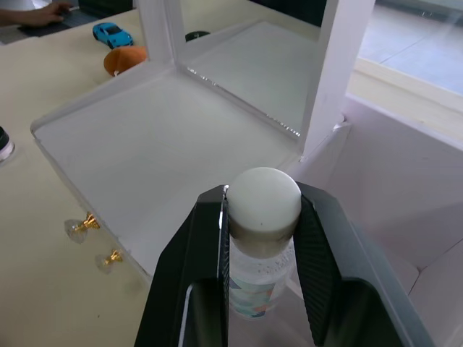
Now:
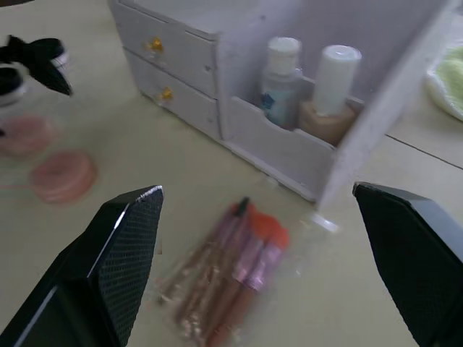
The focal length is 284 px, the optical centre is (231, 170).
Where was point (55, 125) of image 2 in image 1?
out of view
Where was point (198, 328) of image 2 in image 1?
out of view
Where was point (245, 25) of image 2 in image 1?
hidden
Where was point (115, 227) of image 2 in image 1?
on the gripper
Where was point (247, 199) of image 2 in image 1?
out of view
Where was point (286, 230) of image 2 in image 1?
out of view
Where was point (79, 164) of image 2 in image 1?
out of view
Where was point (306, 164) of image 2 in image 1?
out of view
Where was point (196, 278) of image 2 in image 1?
out of view
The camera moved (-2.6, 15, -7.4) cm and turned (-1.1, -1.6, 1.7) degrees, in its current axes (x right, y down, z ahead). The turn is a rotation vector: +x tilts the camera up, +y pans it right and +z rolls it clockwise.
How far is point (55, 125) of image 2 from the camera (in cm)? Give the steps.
Match in image 1: out of view, so can't triangulate
Estimated depth ≈ 33.0 cm
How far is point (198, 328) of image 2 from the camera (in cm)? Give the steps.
Match in image 1: out of view, so can't triangulate
Estimated depth ≈ 18.3 cm
